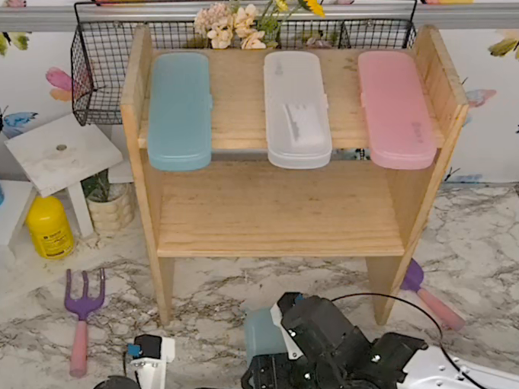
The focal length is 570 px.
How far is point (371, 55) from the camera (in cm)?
77.3
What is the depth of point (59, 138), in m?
1.003
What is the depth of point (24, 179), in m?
0.954
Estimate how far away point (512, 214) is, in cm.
119.5
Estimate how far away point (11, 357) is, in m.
0.983
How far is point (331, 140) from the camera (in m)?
0.670
